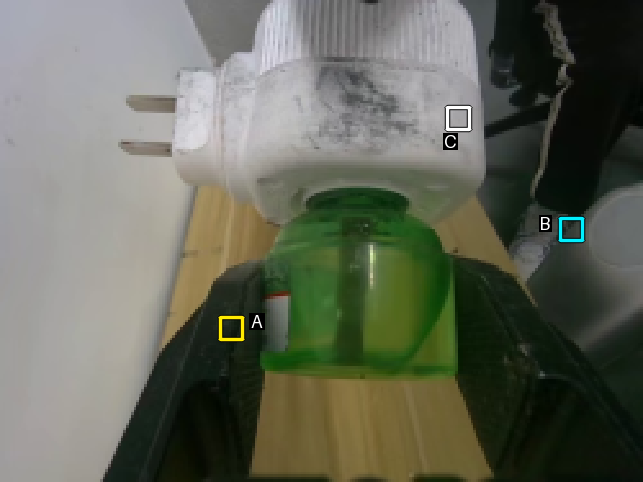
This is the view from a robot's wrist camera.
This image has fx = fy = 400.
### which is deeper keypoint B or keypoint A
Keypoint B.

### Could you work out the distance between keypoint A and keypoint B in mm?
388 millimeters.

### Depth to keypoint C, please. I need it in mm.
69 millimeters.

